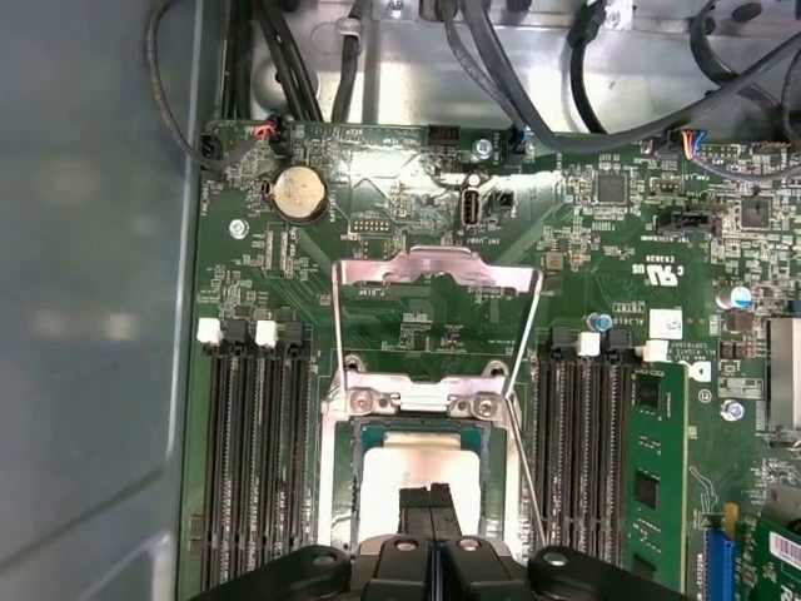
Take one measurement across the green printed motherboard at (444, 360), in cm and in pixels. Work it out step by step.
Real size ~ 22.4 cm
Endpoints: (192, 360), (767, 360)
Size in pixels = 767 - 192 = 575 px
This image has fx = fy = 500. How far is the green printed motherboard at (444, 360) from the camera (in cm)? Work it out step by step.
Distance = focal length * real size / size in pixels = 500 * 22.4 / 575 = 19.5 cm
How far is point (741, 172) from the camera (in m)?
0.197
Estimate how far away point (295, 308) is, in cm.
19.2
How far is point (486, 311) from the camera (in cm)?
19.3
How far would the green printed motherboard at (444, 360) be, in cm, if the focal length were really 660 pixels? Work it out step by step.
Distance = focal length * real size / size in pixels = 660 * 22.4 / 575 = 25.7 cm
